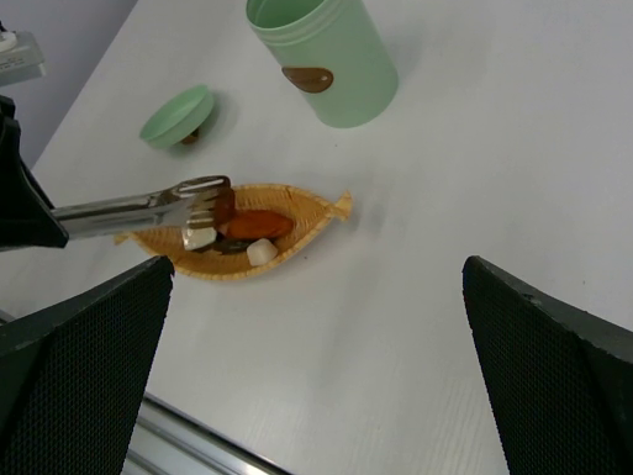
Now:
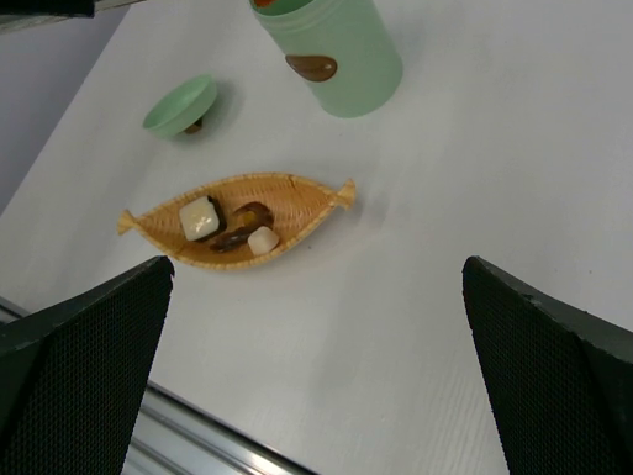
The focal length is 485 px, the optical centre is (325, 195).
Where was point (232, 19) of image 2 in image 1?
[229, 30]
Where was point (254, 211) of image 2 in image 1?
[252, 222]
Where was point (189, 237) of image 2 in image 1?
[186, 247]
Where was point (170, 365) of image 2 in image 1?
[167, 376]
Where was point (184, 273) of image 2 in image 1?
[181, 282]
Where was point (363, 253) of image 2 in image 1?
[359, 263]
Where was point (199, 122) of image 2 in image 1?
[195, 133]
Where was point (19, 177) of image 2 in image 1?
hidden
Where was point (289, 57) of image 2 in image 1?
[285, 69]
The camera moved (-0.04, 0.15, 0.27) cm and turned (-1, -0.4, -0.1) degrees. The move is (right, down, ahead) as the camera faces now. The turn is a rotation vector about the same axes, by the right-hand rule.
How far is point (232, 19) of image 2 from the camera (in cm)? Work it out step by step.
Same point in image 1: (229, 30)
Lens distortion: small
Without the rotation = (229, 30) rotated by (1, 0.4, 0.1) degrees = (232, 21)
Parallax in y = 21 - 19 = 2 px, too small to triangulate
Estimated depth: about 73.3 cm
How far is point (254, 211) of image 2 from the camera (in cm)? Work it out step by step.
Same point in image 1: (252, 222)
Lens distortion: small
Without the rotation = (252, 222) rotated by (1, 0.4, 0.1) degrees = (255, 213)
Parallax in y = 213 - 211 = 2 px, too small to triangulate
Estimated depth: about 51.9 cm
